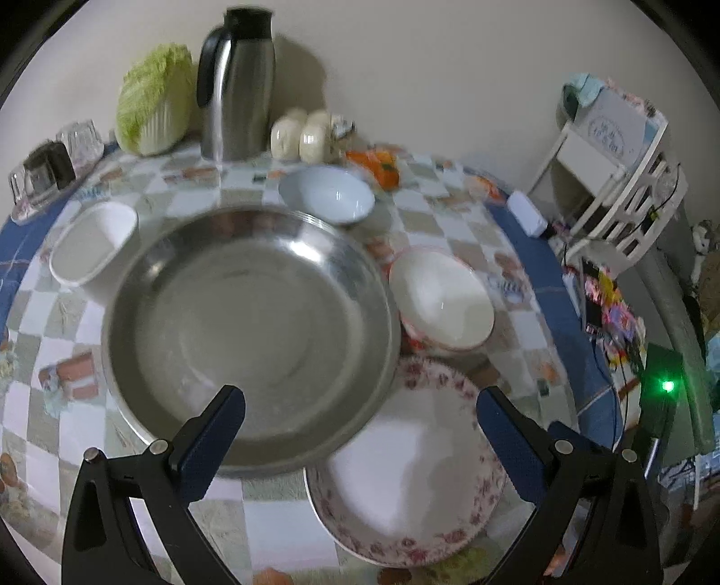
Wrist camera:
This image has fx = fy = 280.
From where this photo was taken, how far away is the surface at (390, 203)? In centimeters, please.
41.1 cm

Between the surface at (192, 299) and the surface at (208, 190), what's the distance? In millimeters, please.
212 mm

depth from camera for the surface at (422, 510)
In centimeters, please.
18.3 cm

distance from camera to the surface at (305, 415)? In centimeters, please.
18.8 cm

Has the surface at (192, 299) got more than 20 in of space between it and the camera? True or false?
false

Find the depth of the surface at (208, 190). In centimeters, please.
32.9 cm

